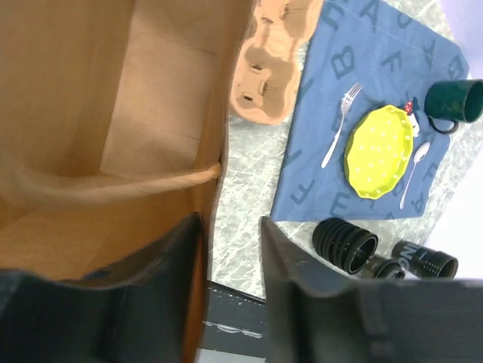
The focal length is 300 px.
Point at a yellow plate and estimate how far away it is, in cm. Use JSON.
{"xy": [379, 144], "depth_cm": 61.8}
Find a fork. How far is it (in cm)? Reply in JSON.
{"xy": [351, 94], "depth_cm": 54.7}
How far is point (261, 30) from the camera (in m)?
0.37
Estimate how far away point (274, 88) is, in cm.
42.7
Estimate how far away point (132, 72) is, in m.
0.36
